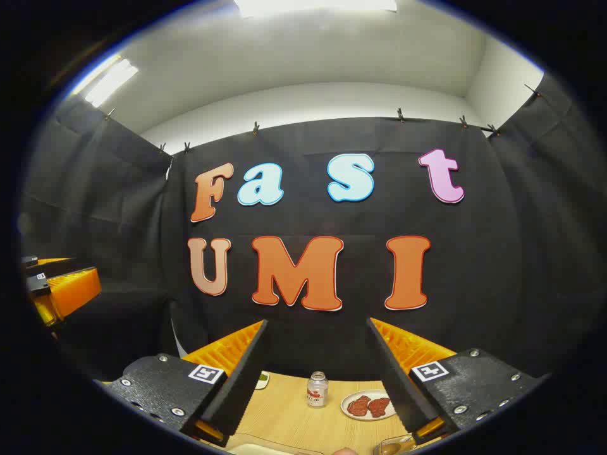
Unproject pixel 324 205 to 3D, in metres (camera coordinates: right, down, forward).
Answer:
(0.075, -0.091, 0.739)

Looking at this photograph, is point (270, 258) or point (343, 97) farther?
point (343, 97)

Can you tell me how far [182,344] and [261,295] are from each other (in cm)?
56.3

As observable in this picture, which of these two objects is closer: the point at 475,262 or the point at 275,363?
the point at 475,262

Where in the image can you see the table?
(289, 411)

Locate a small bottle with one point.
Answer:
(317, 388)

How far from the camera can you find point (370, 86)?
109.2 cm

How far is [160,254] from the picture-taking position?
810 millimetres

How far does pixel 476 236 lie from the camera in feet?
1.86

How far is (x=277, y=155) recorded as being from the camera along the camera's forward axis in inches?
33.25

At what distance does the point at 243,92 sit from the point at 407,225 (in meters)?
1.80

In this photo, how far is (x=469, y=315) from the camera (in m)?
0.50

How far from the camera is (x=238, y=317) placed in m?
0.72

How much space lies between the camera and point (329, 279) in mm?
675

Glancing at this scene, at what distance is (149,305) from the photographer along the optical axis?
680 millimetres

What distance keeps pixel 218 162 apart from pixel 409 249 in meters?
0.95

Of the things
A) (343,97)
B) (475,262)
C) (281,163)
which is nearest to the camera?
(475,262)

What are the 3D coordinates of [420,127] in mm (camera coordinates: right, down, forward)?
(549, -551, 740)

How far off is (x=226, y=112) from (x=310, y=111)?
70.9 cm
